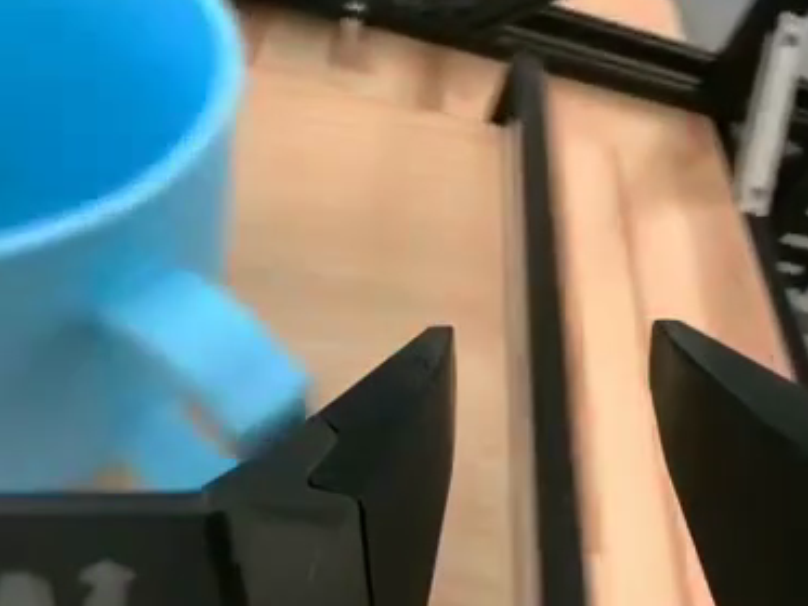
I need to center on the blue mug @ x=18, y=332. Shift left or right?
Left.
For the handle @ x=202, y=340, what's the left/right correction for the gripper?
Left: 1.9 inches.
